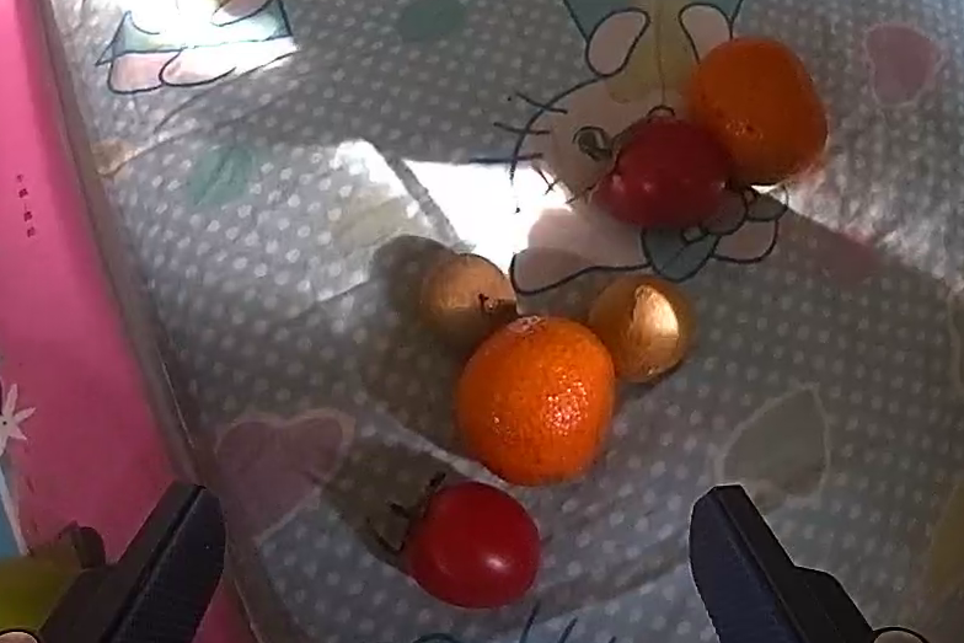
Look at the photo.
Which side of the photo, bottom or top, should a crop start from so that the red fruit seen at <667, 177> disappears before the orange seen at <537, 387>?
top
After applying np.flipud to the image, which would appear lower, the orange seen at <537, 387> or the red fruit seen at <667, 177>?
the red fruit
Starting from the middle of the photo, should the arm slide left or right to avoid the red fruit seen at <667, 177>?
left
